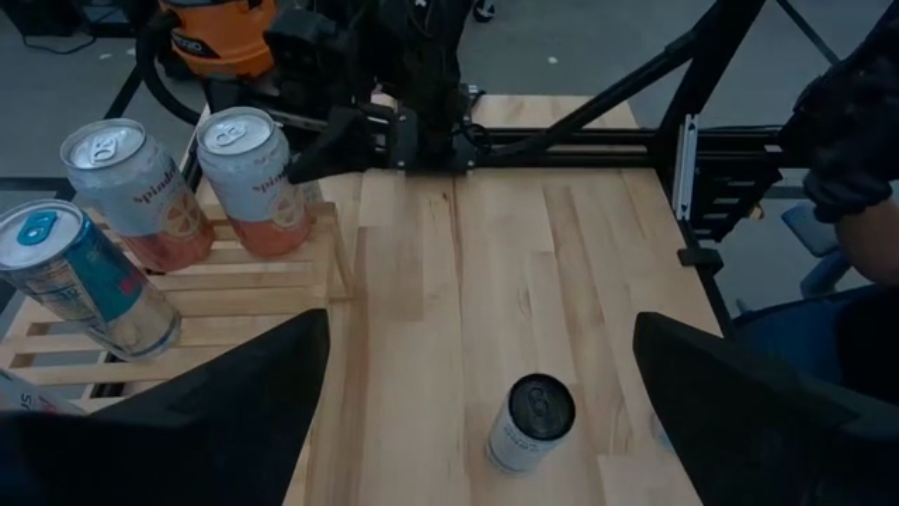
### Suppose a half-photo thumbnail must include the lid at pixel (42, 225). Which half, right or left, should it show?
left

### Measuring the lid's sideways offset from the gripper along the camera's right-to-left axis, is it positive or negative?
positive

